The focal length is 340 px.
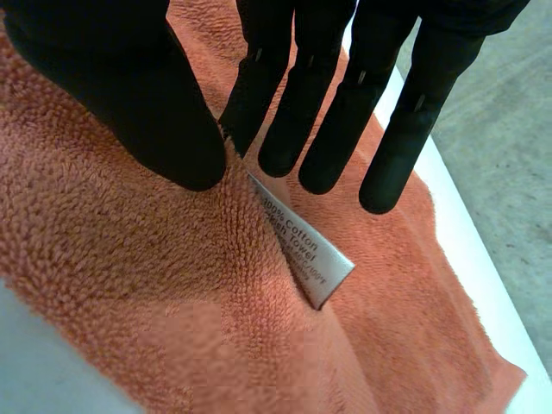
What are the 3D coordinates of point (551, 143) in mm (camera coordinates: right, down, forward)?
(332, -72, 401)

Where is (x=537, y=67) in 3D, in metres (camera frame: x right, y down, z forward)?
(0.331, -0.171, 0.421)

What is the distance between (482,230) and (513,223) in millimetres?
35

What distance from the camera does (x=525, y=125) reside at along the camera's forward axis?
0.422 m

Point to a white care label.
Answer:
[302, 254]

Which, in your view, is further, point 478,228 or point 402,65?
point 402,65

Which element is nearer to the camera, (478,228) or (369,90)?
(369,90)

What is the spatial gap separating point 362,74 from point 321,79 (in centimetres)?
1.5

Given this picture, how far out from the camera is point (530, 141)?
0.417m

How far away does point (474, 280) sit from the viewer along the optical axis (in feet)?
1.175

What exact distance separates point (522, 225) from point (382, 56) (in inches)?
16.05

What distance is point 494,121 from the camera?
448mm

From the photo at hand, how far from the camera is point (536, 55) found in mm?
423

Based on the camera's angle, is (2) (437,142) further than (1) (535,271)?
Yes

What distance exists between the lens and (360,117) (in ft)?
0.414

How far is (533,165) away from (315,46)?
0.422m

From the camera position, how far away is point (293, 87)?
0.416 feet

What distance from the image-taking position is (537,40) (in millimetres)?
424
